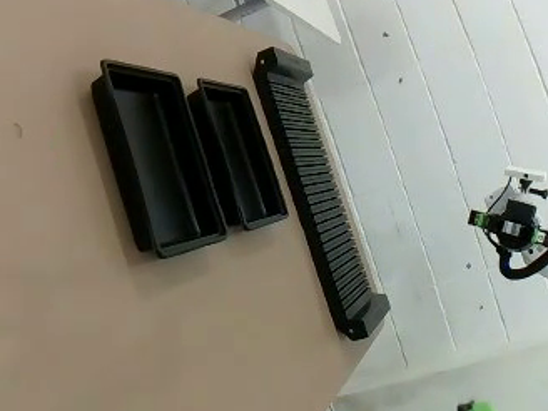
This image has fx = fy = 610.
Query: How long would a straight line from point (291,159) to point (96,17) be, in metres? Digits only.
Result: 0.417
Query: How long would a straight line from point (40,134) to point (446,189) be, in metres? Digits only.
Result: 1.708
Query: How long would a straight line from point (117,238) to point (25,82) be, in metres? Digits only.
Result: 0.157
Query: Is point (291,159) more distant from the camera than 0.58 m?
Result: Yes.
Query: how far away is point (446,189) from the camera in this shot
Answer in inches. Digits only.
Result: 78.4
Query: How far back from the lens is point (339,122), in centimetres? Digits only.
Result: 211.7
